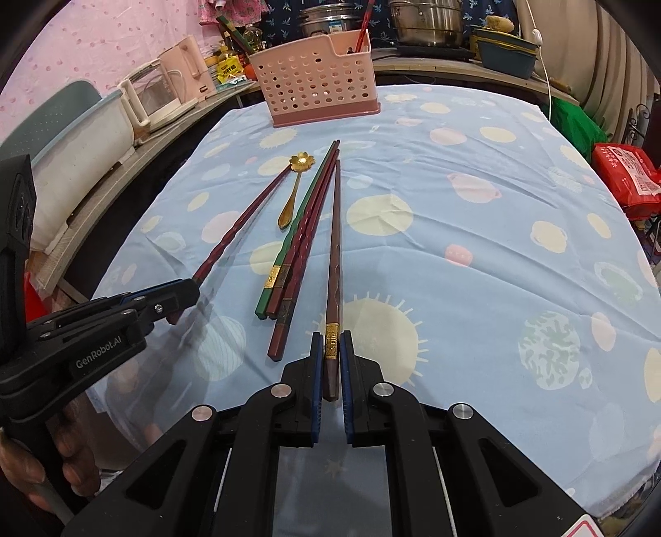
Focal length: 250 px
- farther item, the spot at pixel (490, 163) vs the spot at pixel (432, 346): The spot at pixel (490, 163)
- farther from camera (the spot at pixel (464, 386) vs the spot at pixel (403, 124)): The spot at pixel (403, 124)
- line length the spot at pixel (520, 432) to the spot at pixel (364, 301): 4.9 in
- distance the spot at pixel (490, 163) to the spot at pixel (432, 346): 8.3 in
- the spot at pixel (458, 262)-the spot at pixel (520, 432) closer to camera: The spot at pixel (520, 432)
- depth at the spot at pixel (364, 301): 6.2 in
- the spot at pixel (458, 262) to the spot at pixel (464, 386) dist: 3.2 in
